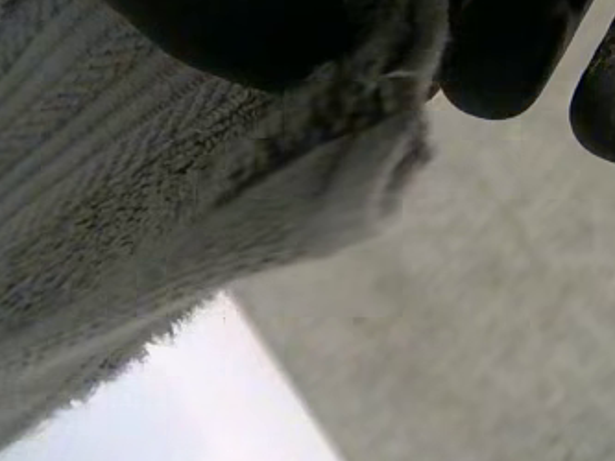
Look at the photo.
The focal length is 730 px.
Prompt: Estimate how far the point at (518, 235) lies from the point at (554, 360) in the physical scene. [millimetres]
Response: 131 millimeters.

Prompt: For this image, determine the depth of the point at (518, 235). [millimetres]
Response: 704 millimeters.

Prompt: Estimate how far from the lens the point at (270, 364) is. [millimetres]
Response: 804 millimeters.

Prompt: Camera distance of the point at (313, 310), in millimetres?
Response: 795 millimeters.

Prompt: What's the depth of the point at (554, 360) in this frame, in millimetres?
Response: 714 millimeters.

